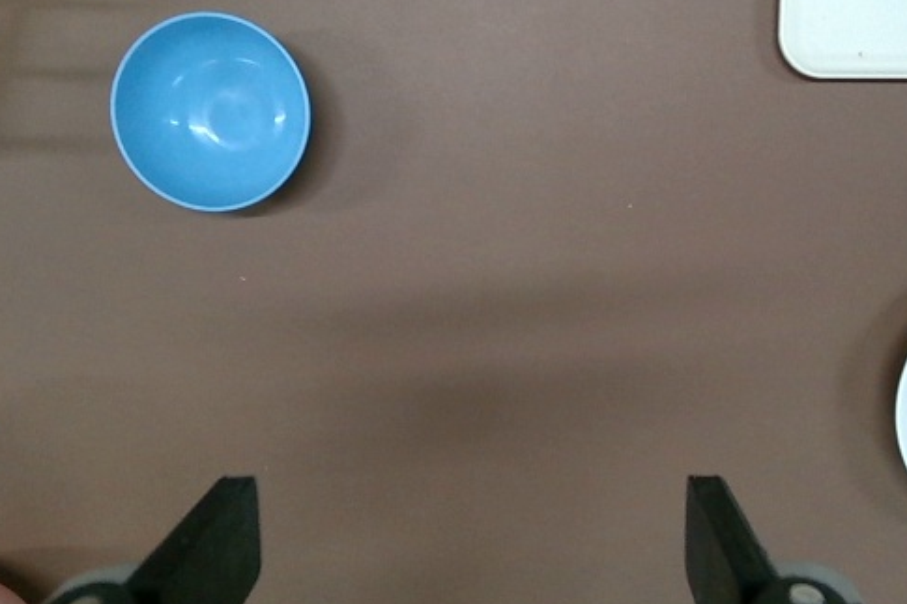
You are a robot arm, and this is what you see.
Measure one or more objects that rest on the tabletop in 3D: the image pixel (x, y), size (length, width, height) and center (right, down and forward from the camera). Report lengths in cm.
1. blue bowl: [210, 111]; [13.1, 12.5, 5.0]; [-16.7, -13.4, 52.2] cm

